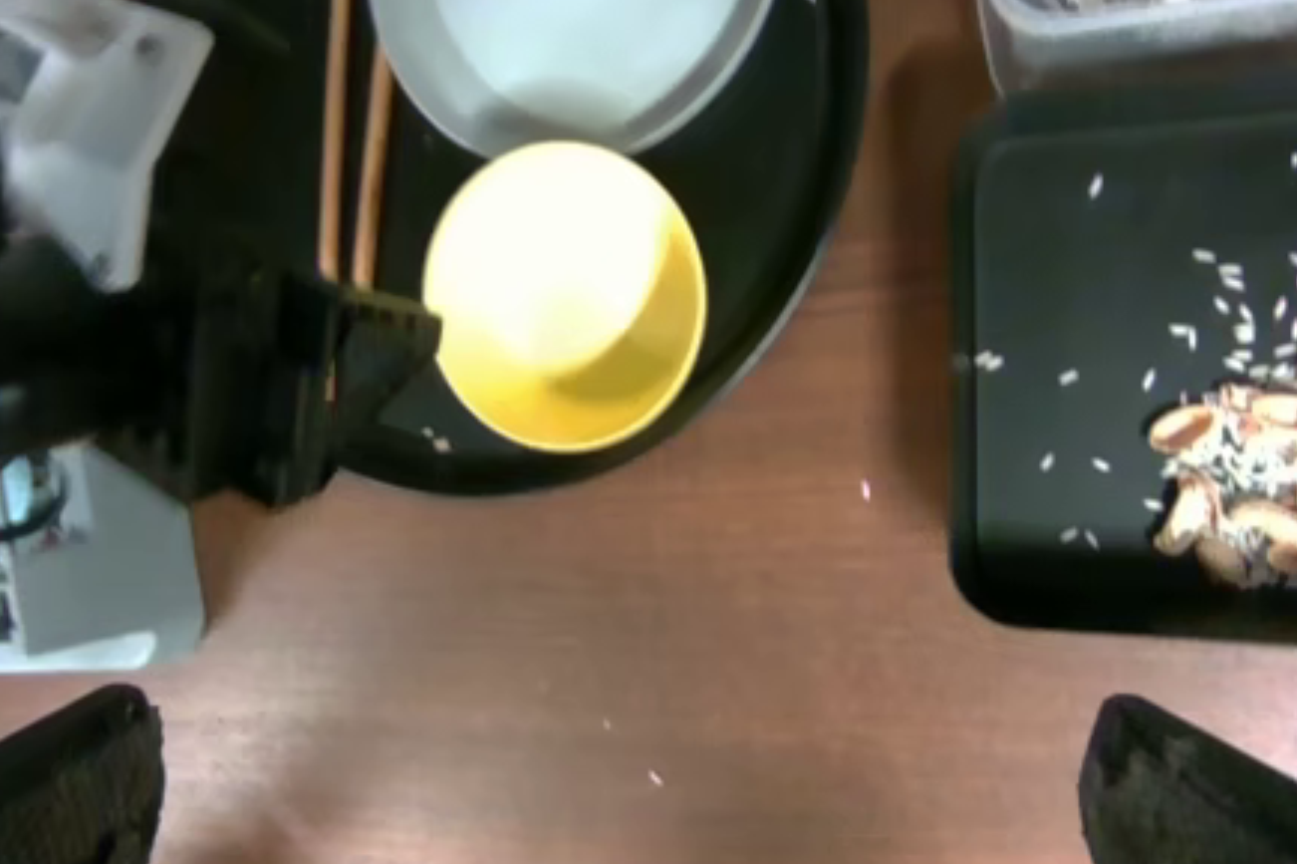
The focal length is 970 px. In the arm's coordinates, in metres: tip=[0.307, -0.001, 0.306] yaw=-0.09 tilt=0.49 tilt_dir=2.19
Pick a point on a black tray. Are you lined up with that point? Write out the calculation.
Black tray: at (1080, 279)
Going straight down, the gripper lands at: (880, 430)
Gap right in the image ≈ 0.072 m
Gap up in the image ≈ 0.061 m
Image right, in the arm's axes = (cos(yaw), sin(yaw)) = (cos(-0.09), sin(-0.09)) = (0.996, -0.090)
Image up, in the arm's axes = (-sin(yaw), cos(yaw)) = (0.090, 0.996)
Move = gap right * image right + gap up * image up = 0.072 * (0.996, -0.090) + 0.061 * (0.090, 0.996) = (0.077, 0.054) m
Goal = tip + move = (0.307, -0.001) + (0.077, 0.054) = (0.384, 0.053) m
Length of the move = sqrt(0.077^2 + 0.054^2) = 0.094 m
Lined up (within 0.02 m)? 0.094 >= 0.02, so no
